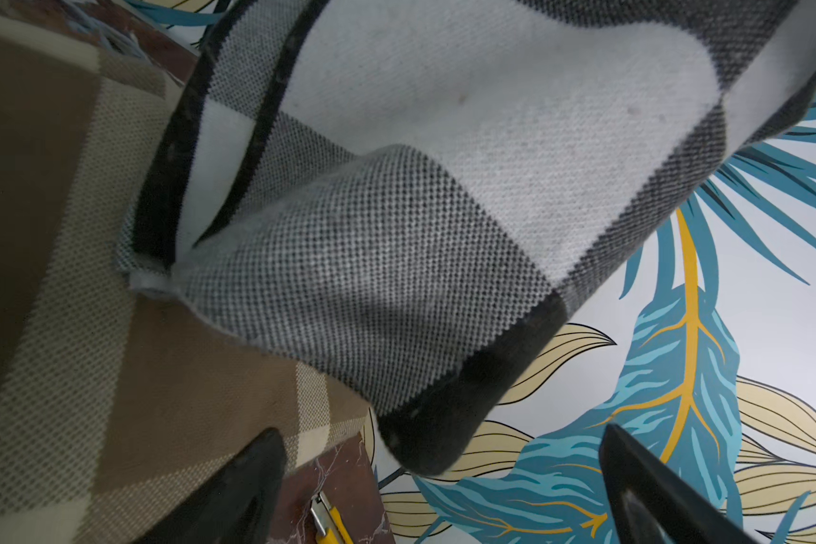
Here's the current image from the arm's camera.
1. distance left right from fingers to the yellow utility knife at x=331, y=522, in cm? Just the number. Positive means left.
10.4
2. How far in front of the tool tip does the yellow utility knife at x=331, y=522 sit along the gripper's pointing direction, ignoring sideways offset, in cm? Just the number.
10.2
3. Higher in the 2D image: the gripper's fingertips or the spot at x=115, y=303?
the spot at x=115, y=303
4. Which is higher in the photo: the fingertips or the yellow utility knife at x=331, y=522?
the fingertips
